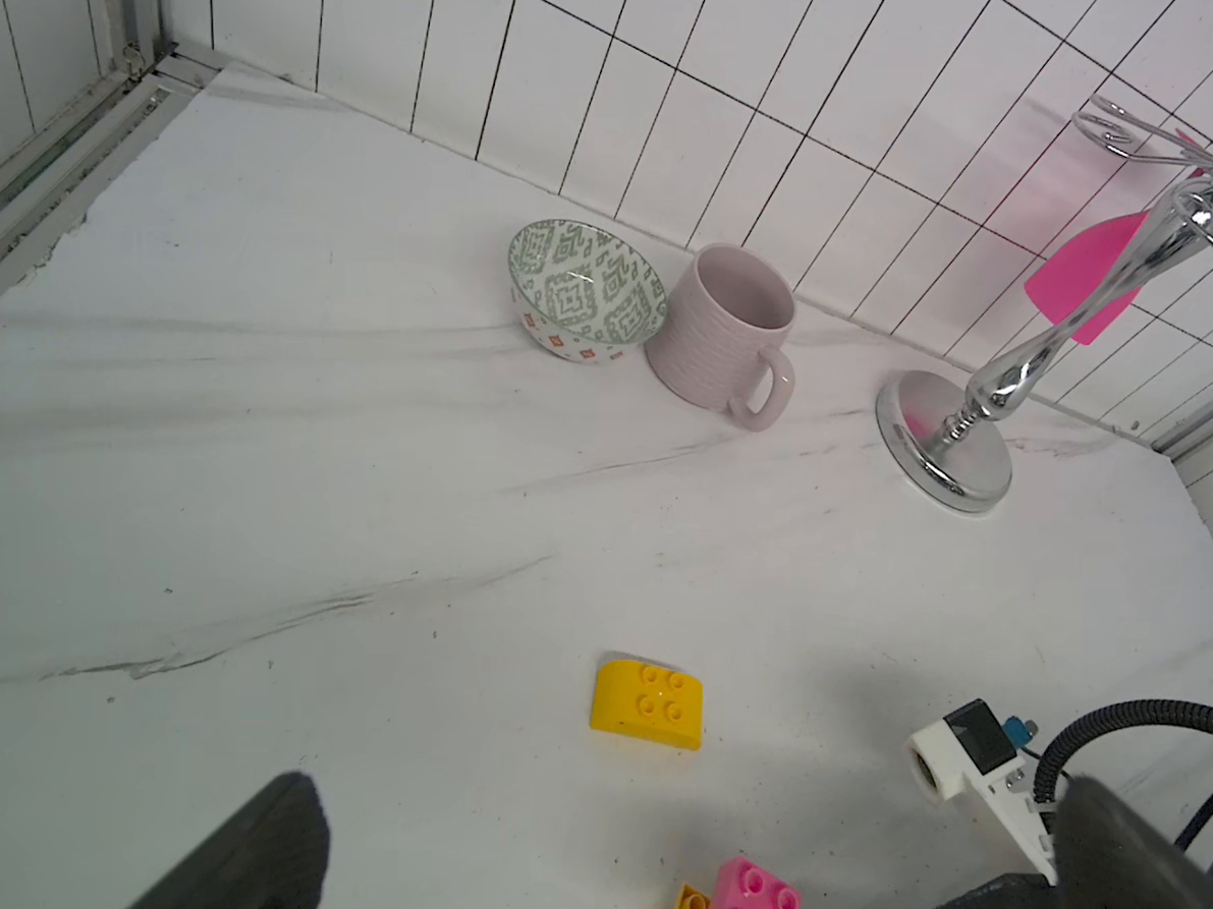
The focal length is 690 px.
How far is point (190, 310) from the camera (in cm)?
38.8
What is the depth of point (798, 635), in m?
0.46
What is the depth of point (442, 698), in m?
0.34
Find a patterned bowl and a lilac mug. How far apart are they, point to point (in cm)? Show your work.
Patterned bowl: pixel (589, 297), depth ≈ 51.9 cm
Lilac mug: pixel (704, 335), depth ≈ 49.5 cm
Difference across the image ≈ 9.2 cm
Depth difference = 51.9 − 49.5 = 2.4 cm
Total distance = √(difference across the image² + depth difference²) = √(9.2² + 2.4²) = 9.5 cm
